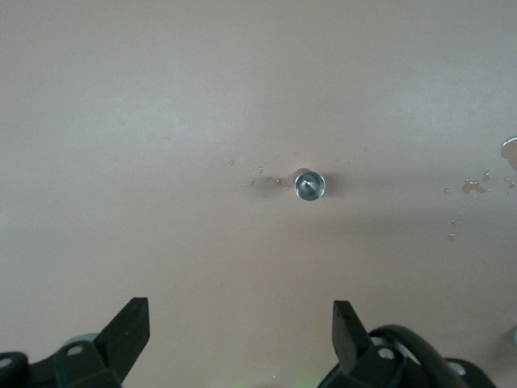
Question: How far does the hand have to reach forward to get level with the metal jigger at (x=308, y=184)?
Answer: 34.8 cm.

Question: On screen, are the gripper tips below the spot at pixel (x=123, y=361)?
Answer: No.

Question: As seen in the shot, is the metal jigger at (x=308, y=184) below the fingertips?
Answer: No.

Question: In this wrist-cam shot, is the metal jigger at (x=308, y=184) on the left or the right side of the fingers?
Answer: Right.

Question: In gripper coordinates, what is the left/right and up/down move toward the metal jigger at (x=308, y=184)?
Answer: Right by 8.7 cm, up by 5.2 cm.

